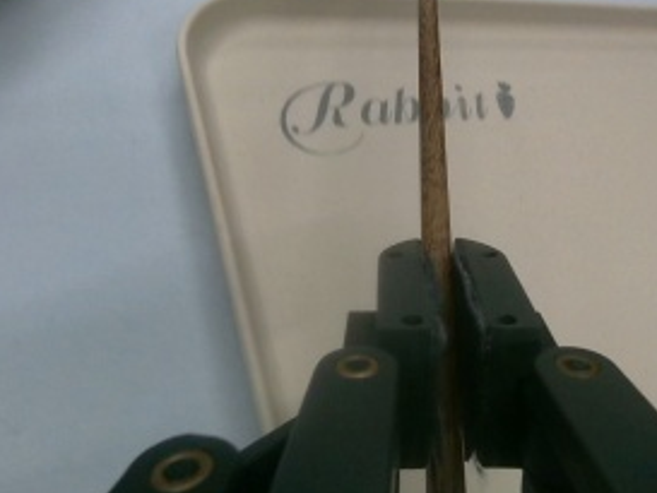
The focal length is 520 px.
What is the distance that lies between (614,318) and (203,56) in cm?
16.9

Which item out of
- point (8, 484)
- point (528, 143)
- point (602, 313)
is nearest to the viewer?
point (8, 484)

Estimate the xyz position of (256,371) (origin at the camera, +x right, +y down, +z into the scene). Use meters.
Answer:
(-0.018, 0.032, 0.136)

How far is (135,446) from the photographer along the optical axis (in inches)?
5.09

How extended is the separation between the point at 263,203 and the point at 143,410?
2.64 inches

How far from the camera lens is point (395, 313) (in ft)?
0.270

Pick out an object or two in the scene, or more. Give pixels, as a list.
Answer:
- chopstick (431, 121)

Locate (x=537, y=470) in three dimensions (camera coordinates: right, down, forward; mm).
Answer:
(30, 32, 71)

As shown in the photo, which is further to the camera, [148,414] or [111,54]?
[111,54]

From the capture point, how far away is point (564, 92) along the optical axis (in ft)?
0.727

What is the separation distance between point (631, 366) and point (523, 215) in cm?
6.4

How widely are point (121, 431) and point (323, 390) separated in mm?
82

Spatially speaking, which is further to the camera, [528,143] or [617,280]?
[528,143]

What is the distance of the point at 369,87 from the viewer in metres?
0.197

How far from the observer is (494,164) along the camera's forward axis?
0.634 ft

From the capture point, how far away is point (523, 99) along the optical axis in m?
0.213

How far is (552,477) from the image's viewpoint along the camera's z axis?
0.066m

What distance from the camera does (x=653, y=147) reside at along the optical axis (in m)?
0.219
